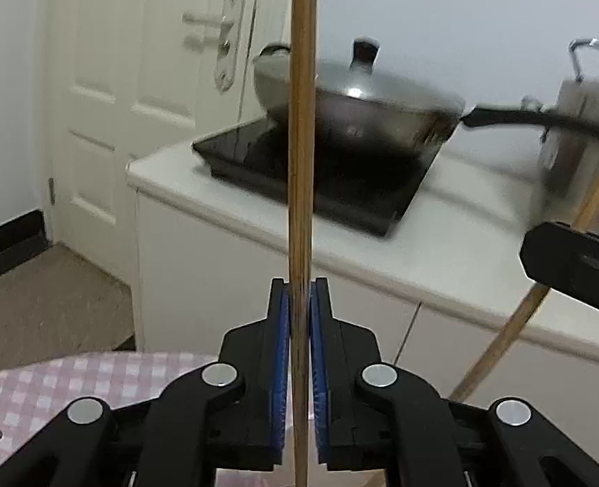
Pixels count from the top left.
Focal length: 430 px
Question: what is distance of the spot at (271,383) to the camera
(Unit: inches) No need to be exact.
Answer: 3 in, roughly.

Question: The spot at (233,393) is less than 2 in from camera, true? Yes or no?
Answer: no

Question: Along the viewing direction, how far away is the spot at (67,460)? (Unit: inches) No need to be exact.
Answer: The depth is 2 in.

